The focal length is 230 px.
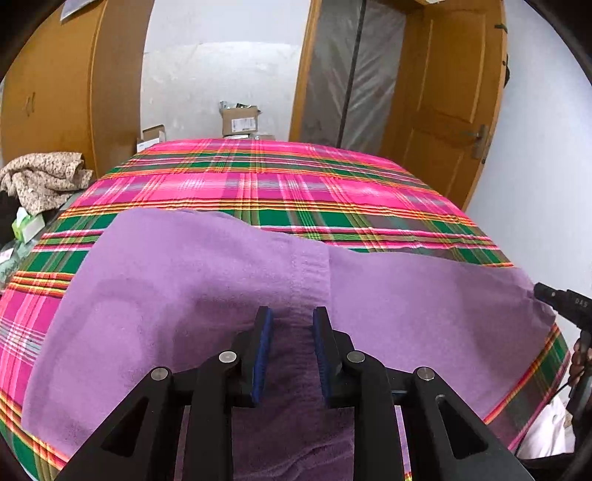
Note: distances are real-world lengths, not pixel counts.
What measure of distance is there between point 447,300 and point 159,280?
8.96 inches

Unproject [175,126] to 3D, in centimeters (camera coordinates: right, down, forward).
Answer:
(-71.5, -76.9, 107.8)

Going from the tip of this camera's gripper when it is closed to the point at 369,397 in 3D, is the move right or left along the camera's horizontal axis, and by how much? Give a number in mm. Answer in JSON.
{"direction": "right", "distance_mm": 22}

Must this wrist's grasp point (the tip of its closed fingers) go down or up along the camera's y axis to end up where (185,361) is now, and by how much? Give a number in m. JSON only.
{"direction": "down", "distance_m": 0.021}

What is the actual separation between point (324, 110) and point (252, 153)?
4.334 ft

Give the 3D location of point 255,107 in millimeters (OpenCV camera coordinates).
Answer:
(-219, -816, 1060)

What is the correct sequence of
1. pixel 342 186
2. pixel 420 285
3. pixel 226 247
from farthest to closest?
pixel 342 186 → pixel 420 285 → pixel 226 247

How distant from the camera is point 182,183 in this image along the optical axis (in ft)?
1.002

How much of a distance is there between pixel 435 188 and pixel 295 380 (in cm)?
135.5

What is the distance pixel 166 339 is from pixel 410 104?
1815mm

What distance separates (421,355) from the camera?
0.415ft

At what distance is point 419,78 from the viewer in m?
1.041

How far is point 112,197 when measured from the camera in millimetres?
257

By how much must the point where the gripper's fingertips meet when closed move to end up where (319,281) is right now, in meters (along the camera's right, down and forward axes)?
(0.016, -0.017, 0.017)

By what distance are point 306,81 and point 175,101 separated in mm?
781

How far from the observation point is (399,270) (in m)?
0.185

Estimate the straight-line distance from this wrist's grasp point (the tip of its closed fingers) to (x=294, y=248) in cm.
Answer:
5.0

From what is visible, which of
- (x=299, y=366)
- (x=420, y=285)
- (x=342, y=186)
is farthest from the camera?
(x=342, y=186)

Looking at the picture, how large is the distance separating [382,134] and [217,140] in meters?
1.598

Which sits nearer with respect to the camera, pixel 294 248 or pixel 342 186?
pixel 294 248

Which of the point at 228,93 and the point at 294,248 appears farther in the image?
the point at 228,93

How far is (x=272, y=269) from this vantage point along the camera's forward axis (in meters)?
0.146

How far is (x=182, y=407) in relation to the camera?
0.201ft

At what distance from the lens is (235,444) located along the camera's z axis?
3.02 inches

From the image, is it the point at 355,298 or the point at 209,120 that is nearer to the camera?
the point at 355,298

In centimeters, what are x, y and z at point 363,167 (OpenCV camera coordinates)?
(16.9, -21.2, 51.1)

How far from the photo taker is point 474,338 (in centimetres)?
13.9
